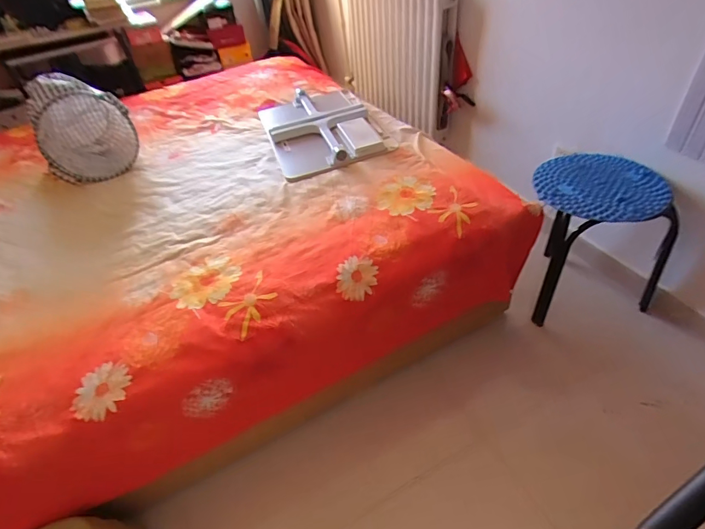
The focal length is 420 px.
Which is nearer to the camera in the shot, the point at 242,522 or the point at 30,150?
the point at 242,522

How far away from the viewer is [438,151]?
149.3cm

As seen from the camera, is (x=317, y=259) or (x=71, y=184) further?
(x=71, y=184)

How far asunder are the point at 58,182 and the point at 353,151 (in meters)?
1.021

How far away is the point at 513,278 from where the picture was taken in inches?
53.12

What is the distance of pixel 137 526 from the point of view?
1.090 metres

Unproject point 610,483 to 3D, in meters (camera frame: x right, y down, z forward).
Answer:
(0.667, 0.566, 1.092)

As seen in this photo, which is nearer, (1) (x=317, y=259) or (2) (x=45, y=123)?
(1) (x=317, y=259)

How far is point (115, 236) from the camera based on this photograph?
4.173ft

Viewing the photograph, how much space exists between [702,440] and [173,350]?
1.324 meters

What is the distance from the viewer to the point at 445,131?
2.050 m

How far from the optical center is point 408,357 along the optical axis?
4.702 feet

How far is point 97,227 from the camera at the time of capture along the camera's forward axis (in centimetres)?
131.3

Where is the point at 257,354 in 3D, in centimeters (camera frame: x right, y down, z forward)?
(-20.9, 19.7, 93.2)

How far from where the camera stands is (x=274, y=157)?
1.504m

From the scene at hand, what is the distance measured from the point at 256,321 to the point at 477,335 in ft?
2.789

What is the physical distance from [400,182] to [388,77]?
126.4 cm

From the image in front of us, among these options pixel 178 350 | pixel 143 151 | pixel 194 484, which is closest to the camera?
pixel 178 350

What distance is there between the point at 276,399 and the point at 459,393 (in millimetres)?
760

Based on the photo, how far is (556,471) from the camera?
1133mm

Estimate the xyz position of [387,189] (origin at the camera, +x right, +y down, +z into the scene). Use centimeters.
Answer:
(10.5, -22.7, 127.2)

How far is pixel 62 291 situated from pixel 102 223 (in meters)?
0.308

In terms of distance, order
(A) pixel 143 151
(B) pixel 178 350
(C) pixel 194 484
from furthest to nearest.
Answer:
1. (A) pixel 143 151
2. (C) pixel 194 484
3. (B) pixel 178 350
